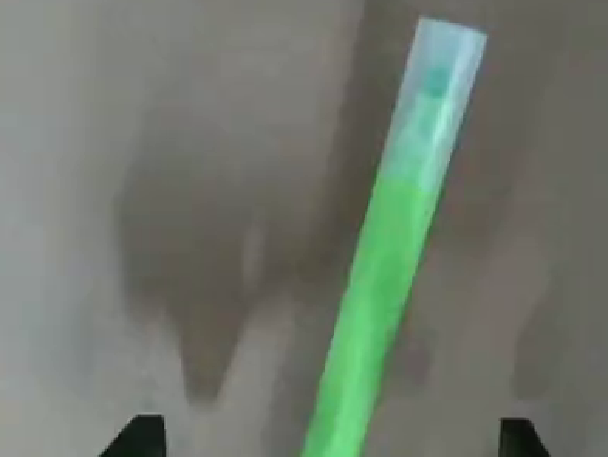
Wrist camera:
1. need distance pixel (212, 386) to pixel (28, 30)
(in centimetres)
9.7
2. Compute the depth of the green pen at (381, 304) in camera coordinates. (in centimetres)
14.1
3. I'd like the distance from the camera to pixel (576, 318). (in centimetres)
14.7
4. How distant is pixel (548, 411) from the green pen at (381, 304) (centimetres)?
5.9
